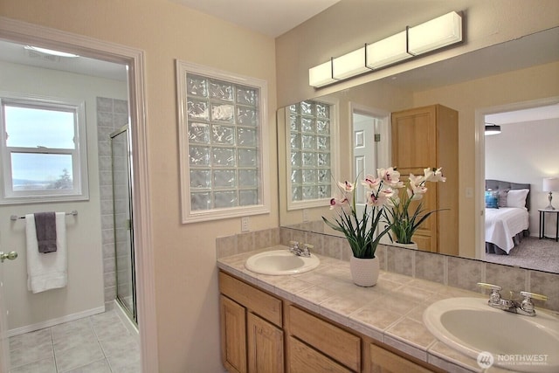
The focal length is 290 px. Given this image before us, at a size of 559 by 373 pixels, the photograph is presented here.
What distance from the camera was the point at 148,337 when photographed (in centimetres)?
169

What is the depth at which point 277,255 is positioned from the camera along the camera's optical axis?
6.55ft

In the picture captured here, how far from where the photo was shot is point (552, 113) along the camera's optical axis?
44.8 inches

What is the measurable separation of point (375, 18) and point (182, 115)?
1.25 metres

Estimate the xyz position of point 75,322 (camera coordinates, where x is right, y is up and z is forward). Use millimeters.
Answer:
(-1958, -1308, 2799)

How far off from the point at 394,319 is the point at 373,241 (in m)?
0.41

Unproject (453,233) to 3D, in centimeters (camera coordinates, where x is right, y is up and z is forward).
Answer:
(83, -23, 140)

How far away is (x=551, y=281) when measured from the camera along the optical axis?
1.11 metres

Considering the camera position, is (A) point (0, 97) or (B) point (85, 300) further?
(B) point (85, 300)

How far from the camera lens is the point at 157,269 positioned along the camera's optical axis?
1.72 meters

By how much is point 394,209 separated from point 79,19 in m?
1.88

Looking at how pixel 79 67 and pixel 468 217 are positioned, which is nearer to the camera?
pixel 468 217

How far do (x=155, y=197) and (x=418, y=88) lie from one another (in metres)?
1.56

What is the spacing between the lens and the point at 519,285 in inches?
46.5

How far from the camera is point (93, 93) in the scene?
2871 millimetres

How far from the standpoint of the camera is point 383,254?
64.2 inches

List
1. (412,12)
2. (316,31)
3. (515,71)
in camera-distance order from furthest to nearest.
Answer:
(316,31) → (412,12) → (515,71)

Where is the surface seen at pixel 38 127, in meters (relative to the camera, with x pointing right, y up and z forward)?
(-2.20, 0.54, 2.67)

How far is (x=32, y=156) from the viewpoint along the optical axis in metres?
2.64

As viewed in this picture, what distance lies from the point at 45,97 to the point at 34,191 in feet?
2.82

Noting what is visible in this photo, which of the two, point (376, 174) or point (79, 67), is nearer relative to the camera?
point (376, 174)

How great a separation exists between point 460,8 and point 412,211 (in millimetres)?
965

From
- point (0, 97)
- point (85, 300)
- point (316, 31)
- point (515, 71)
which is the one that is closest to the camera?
point (515, 71)
